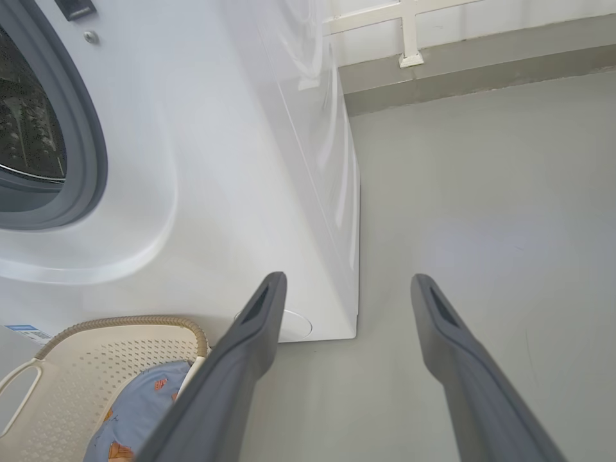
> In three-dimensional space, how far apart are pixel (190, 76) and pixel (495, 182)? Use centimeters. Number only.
60.6
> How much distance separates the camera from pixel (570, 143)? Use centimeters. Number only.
61.4
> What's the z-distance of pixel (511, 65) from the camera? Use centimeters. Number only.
77.9
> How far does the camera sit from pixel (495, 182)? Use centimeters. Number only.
60.2
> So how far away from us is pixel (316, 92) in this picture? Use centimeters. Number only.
37.1
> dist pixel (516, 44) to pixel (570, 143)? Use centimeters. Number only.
41.7
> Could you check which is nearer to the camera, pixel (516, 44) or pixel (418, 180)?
pixel (418, 180)
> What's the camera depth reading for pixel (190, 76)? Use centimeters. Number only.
19.6
